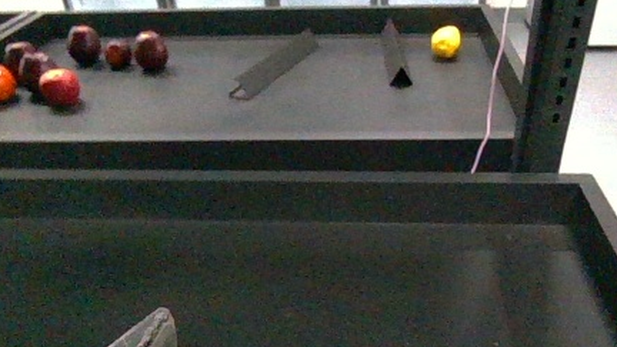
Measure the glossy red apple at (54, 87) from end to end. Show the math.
Actual span ≈ 7.9 cm
Edge pixels: (39, 87), (80, 87)
Apparent span = 80 - 39 = 41 px
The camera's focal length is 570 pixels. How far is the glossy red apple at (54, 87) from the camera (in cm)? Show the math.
Depth = focal length * actual span / apparent span = 570 * 7.9 / 41 = 109.8 cm
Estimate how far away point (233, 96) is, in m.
1.174
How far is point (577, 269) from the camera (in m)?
0.731
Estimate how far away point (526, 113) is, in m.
0.778
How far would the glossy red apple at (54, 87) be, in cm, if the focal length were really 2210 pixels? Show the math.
Depth = focal length * actual span / apparent span = 2210 * 7.9 / 41 = 425.8 cm
